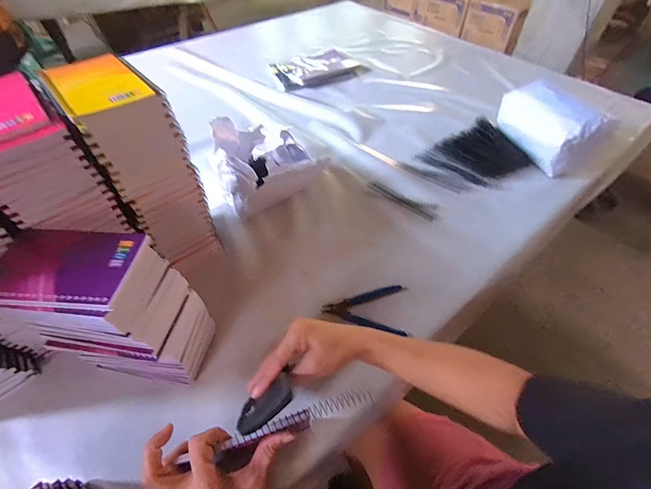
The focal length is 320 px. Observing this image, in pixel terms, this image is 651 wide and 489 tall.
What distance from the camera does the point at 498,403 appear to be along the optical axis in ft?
1.105

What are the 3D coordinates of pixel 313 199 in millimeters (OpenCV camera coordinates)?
(-23, -87, 620)

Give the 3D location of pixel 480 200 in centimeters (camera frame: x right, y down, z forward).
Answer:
(30.5, -8.7, 63.2)

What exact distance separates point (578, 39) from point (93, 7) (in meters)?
2.478

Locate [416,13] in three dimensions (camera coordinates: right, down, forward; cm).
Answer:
(58.2, -147.2, 205.4)

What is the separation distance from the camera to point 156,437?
0.979 feet

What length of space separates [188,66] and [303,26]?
592mm

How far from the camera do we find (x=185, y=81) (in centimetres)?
91.1

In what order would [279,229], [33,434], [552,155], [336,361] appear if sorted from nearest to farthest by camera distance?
[336,361] < [33,434] < [279,229] < [552,155]

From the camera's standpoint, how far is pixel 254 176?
53.6 cm

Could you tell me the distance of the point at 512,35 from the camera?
1.506 m

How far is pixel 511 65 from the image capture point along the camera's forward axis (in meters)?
0.983

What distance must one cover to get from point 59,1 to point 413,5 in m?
2.053

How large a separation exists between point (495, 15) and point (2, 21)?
7.161 ft

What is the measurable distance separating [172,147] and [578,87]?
1.079m

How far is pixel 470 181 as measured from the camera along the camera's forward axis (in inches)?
25.90

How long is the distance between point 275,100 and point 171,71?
13.95 inches

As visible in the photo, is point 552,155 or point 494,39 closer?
point 552,155

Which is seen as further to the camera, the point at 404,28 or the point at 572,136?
the point at 404,28

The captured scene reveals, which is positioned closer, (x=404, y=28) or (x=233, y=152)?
(x=233, y=152)

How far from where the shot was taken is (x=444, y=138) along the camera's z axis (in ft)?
2.408

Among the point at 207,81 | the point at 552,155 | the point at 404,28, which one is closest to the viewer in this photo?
the point at 552,155

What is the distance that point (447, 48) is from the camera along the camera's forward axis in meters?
1.082
